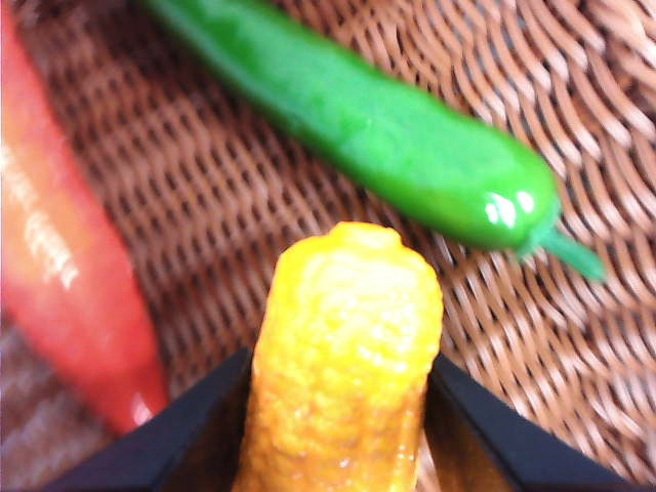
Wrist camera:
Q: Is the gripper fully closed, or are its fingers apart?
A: The gripper's fingers are apart, with a bumpy yellow object between them.
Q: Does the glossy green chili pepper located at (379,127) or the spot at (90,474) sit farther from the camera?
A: Farther: the glossy green chili pepper located at (379,127)
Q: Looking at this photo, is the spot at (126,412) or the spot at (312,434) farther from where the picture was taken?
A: The spot at (126,412).
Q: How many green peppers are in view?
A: There is one green pepper in view.
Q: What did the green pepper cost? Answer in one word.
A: Unknown
